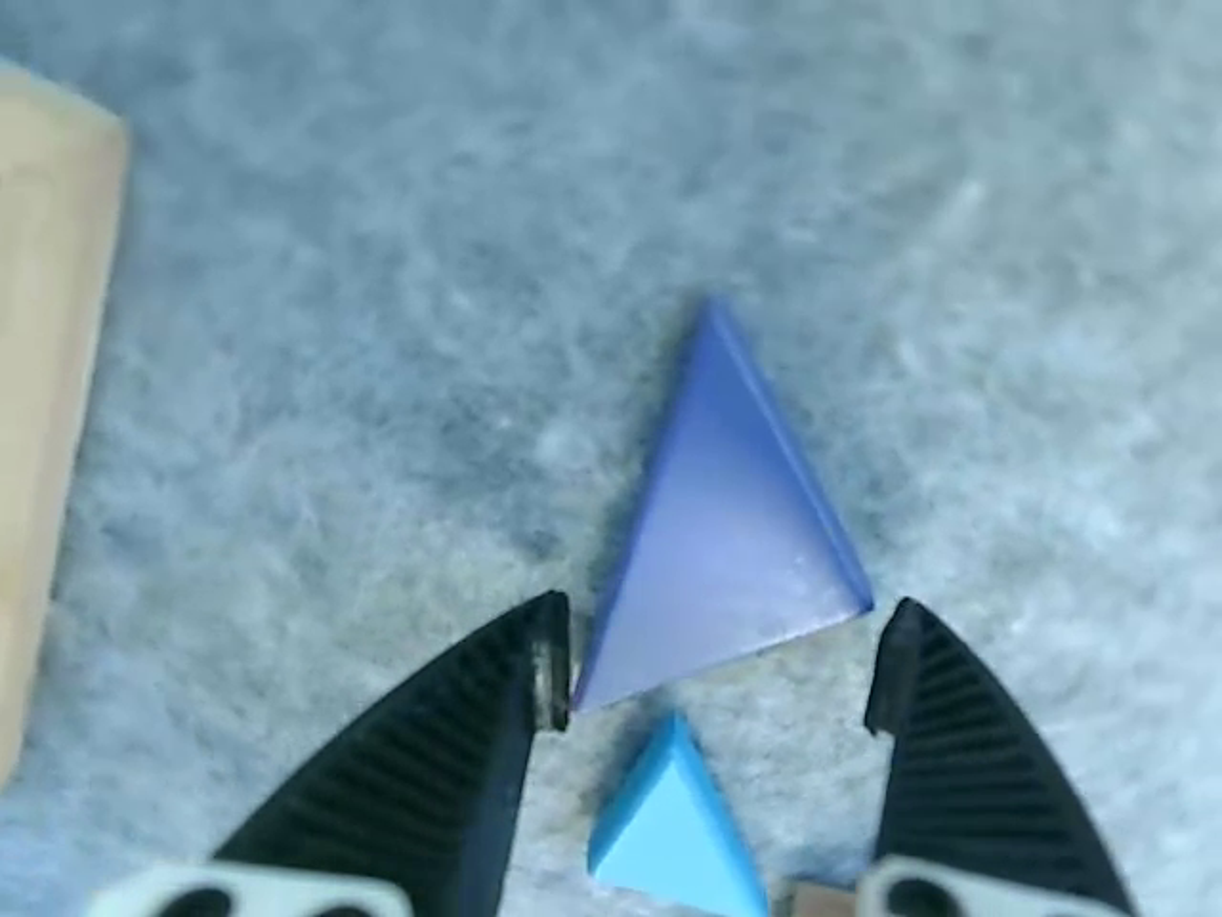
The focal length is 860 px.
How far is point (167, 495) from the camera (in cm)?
12.4
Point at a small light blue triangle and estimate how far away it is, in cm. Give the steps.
Position in the image: (669, 831)
Opposite edges: (588, 873), (727, 810)
Size in the image = √((727 − 588)² + (873 − 810)²) = 153 px
Real size ≈ 2.5 cm
Depth = focal length × real size / size in the image = 860 × 2.5 / 153 = 14.1 cm
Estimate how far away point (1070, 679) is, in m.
0.131
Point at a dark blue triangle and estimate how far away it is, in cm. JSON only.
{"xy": [736, 526], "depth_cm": 11.5}
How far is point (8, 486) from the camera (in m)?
0.116
